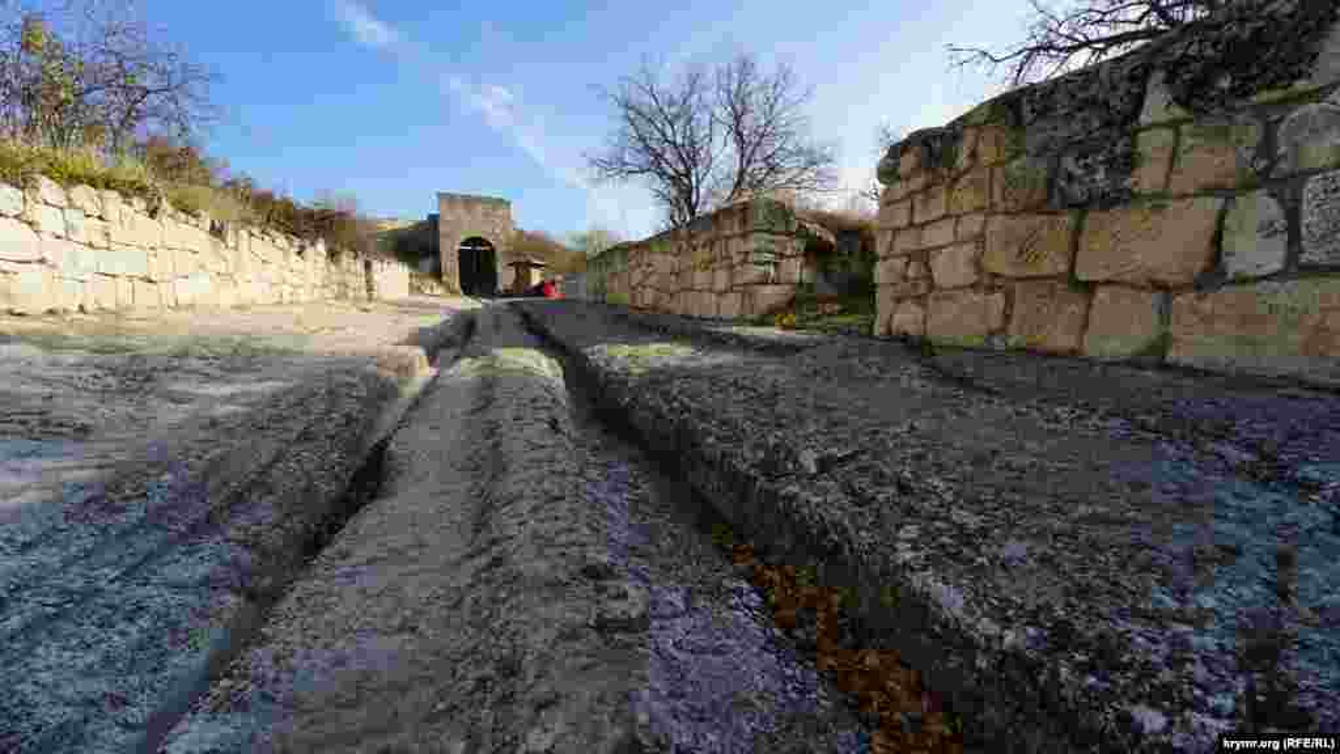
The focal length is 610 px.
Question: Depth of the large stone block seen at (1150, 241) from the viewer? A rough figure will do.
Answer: around 3.9 m

